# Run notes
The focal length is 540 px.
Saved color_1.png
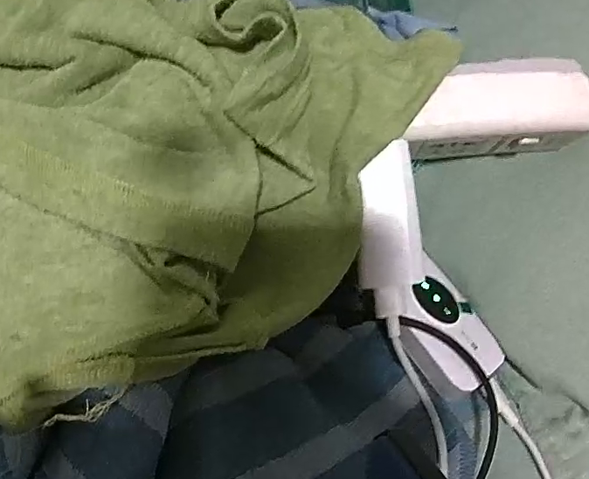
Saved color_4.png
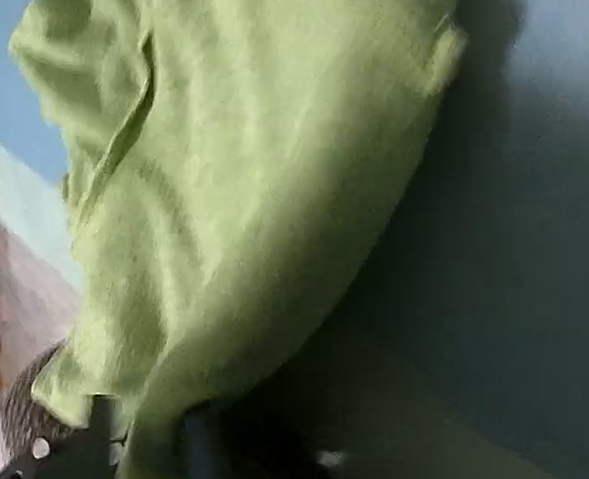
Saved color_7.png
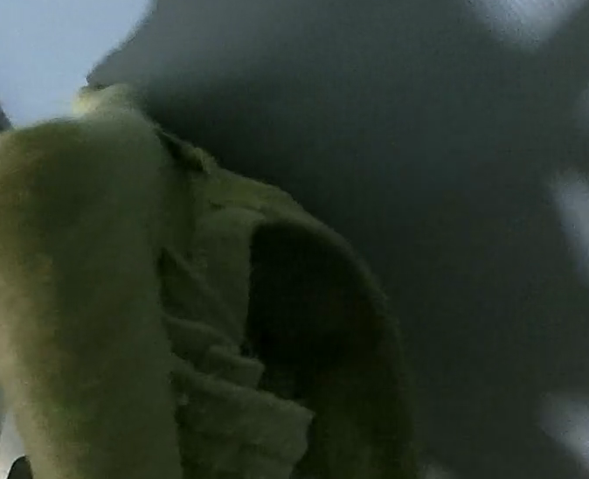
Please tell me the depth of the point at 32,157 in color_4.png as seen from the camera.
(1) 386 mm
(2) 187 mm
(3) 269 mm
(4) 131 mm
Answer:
(1) 386 mm
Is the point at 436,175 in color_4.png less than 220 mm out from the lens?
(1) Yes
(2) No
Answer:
(1) Yes
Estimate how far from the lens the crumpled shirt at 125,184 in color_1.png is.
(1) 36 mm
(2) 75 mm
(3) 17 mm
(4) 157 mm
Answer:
(4) 157 mm
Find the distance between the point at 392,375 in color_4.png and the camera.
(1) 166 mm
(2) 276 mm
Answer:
(1) 166 mm
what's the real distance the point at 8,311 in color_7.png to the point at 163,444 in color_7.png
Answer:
27 mm.
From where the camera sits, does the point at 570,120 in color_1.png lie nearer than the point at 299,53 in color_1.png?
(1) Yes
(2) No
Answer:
(2) No
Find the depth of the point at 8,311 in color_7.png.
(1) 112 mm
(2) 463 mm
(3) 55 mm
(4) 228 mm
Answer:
(3) 55 mm
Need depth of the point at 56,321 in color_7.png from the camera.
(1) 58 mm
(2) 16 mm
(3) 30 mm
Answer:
(1) 58 mm
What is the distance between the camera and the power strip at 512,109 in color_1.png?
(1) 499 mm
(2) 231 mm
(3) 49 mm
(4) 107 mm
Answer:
(2) 231 mm
